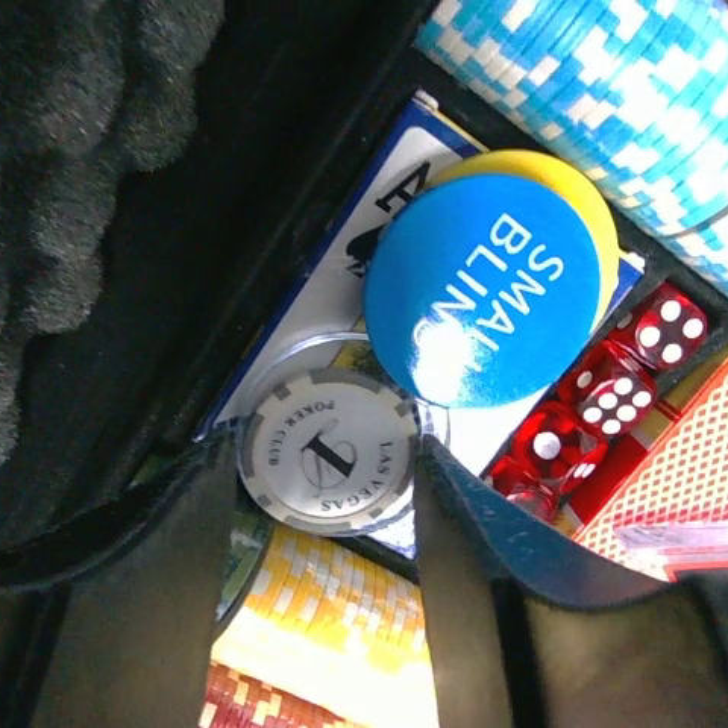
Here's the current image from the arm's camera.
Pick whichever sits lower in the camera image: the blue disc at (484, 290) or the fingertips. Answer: The fingertips are lower in the camera image.
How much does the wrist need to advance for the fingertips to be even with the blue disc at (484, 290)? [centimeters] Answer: 1.6 cm in the pointing direction.
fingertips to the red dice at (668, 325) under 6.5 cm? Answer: No
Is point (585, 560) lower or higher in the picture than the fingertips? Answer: Point (585, 560) is lower in the picture.
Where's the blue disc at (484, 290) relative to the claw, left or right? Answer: Looks like right.
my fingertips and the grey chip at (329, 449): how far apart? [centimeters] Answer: About 0.6 cm.
